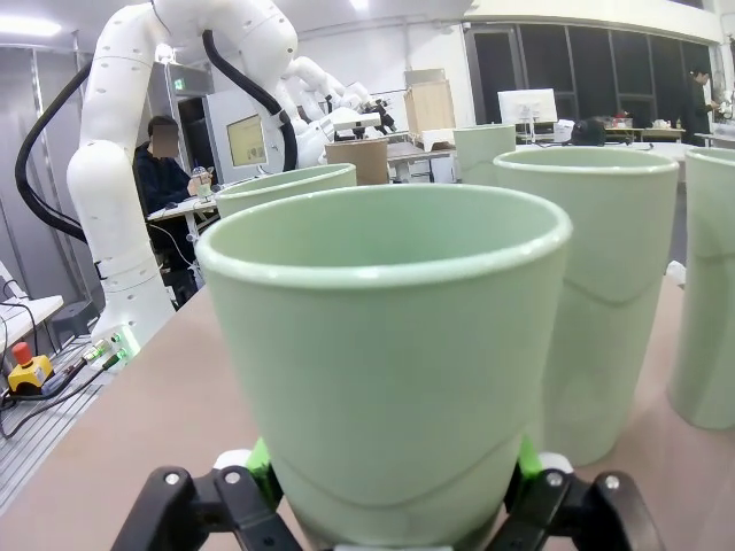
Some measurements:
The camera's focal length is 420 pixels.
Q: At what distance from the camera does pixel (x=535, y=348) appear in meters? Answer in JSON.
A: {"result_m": 0.067}
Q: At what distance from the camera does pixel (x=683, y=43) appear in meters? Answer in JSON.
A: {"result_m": 4.323}
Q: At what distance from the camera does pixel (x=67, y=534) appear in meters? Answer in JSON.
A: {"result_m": 0.187}
